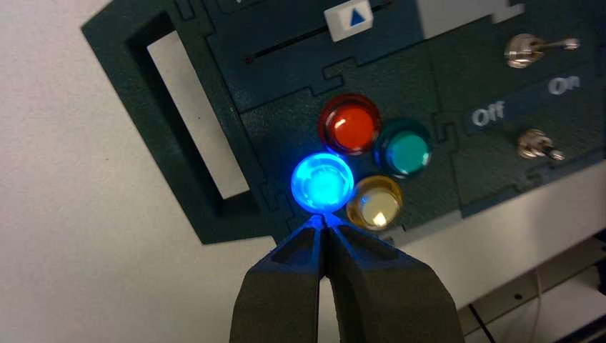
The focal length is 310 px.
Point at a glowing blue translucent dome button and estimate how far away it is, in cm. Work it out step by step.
Position in the image: (323, 183)
Edges: (292, 193), (351, 173)
Span in the image = √((351 − 292)² + (193 − 173)²) = 62 px
True span ≈ 3.2 cm
Distance from the camera = focal length × true span / span in the image = 310 × 3.2 / 62 = 16.0 cm
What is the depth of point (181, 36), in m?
0.135
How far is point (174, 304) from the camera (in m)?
0.277
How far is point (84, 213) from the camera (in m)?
0.240
